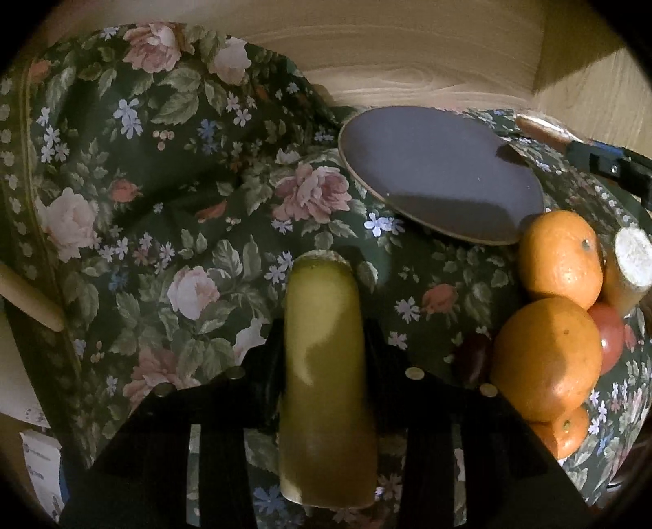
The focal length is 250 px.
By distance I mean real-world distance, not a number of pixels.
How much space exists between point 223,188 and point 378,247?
12.7cm

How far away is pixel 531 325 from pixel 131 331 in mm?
223

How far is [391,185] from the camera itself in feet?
0.566

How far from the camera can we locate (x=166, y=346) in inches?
4.72

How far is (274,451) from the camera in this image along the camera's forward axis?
0.086 m

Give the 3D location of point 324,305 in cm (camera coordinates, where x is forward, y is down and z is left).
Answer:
(10.1, 1.8, 0.1)

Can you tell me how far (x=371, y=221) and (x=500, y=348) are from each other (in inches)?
4.37

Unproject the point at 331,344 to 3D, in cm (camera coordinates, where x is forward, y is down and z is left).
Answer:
(9.2, 3.1, -0.2)

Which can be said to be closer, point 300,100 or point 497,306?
point 497,306

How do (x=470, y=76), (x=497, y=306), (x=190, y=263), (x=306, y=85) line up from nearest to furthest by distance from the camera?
1. (x=497, y=306)
2. (x=190, y=263)
3. (x=306, y=85)
4. (x=470, y=76)

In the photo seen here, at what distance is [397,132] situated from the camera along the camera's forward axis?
21.4cm

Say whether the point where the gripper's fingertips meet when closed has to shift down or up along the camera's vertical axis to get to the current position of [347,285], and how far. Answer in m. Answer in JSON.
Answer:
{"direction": "up", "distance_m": 0.025}

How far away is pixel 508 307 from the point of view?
122 millimetres

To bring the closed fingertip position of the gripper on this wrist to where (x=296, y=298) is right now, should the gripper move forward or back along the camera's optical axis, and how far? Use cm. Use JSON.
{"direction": "back", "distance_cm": 2.5}

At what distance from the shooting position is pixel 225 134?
0.517ft

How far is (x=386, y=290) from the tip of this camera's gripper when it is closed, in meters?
0.039

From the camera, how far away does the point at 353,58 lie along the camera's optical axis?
0.211 m

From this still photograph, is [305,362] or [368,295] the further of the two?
[368,295]

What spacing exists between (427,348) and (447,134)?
0.721ft

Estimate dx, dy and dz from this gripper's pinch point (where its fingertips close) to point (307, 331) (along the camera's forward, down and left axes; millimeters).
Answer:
(-35, -8, 7)

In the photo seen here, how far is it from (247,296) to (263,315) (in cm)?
1.6

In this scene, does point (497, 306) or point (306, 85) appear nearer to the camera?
point (497, 306)

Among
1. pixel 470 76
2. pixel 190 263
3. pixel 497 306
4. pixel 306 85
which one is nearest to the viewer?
pixel 497 306

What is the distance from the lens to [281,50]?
187 mm

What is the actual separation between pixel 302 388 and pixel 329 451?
0.026 meters

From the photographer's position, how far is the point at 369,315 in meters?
0.129

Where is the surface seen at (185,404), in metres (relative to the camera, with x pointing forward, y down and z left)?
(0.060, 0.045, 0.044)
